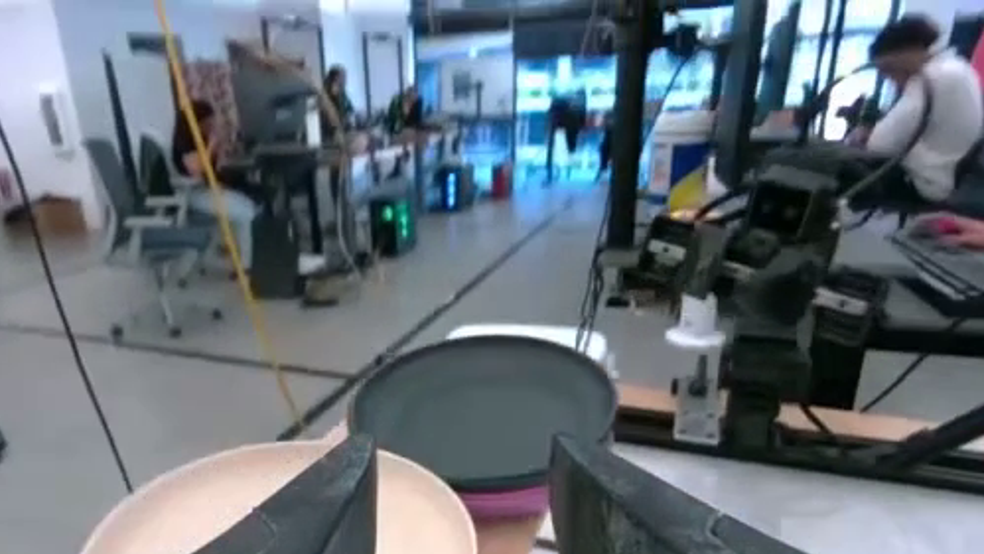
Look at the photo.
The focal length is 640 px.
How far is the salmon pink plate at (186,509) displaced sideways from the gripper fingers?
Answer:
left: 0.142 m
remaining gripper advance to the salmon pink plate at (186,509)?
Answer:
roughly 0.227 m
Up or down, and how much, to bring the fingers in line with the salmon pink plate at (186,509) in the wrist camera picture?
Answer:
down: 0.156 m
